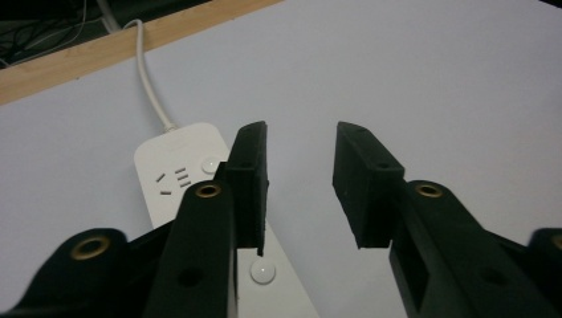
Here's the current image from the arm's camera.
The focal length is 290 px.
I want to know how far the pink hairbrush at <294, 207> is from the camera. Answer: I can't find the pink hairbrush in this picture.
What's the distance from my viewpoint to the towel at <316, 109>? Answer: I don't see the towel anywhere in the frame.
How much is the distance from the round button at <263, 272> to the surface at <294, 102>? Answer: ~18.8 centimetres.
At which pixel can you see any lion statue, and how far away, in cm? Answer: No lion statue in view, so I can't say.
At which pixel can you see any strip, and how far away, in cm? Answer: <174, 174>, 20.4 centimetres
